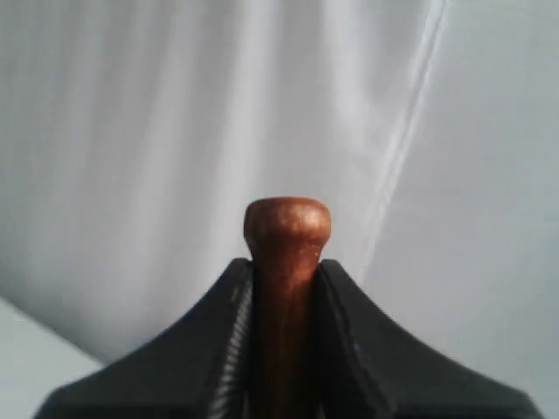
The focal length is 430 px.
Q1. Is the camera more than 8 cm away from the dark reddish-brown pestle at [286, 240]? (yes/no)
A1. Yes.

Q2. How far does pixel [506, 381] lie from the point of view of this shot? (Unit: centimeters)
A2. 51.0 cm.

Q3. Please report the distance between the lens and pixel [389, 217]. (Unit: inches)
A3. 21.7 in.

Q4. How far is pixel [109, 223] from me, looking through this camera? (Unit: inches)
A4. 29.3 in.

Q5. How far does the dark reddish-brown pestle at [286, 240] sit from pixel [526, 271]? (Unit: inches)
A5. 18.8 in.

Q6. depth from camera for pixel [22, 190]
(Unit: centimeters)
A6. 82.8 cm.

